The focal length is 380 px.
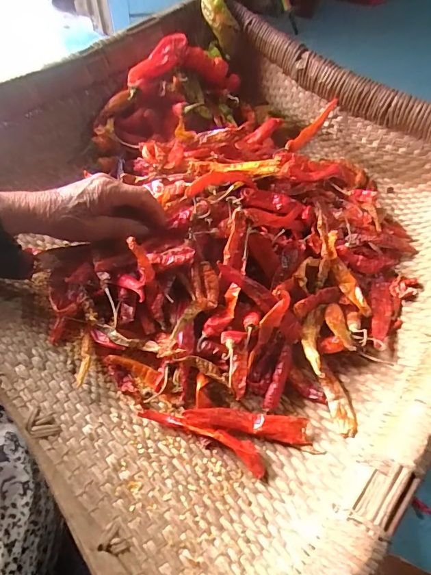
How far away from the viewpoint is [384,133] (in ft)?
1.658

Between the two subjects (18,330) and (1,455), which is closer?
(1,455)

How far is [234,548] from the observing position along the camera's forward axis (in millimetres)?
295

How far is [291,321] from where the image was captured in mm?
370

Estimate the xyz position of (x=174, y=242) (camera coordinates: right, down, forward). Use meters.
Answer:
(-0.043, -0.047, 0.399)

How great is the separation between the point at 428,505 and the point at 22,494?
0.682 m

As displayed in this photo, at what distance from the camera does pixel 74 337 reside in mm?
396

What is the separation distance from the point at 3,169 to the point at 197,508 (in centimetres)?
45.3

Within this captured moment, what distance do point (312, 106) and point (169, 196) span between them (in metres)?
0.291

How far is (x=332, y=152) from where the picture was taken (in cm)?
58.8

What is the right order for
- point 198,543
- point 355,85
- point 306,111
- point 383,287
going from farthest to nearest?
point 306,111, point 355,85, point 383,287, point 198,543

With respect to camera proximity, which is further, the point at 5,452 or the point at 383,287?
the point at 383,287

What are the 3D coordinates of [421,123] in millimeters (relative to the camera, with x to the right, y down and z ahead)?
(252, -200, 467)

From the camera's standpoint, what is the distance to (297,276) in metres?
0.381

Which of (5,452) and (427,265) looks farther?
(427,265)

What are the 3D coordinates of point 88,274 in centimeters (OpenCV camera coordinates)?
(-12.9, -1.3, 38.9)

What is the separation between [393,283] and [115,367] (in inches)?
12.25

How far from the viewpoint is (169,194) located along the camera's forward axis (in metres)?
0.415

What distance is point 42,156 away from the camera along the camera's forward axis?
1.664ft

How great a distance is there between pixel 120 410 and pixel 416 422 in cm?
25.3

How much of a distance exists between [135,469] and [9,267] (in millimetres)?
248

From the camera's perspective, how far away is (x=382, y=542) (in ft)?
0.850

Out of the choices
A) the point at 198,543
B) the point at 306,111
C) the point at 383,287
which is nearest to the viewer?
the point at 198,543
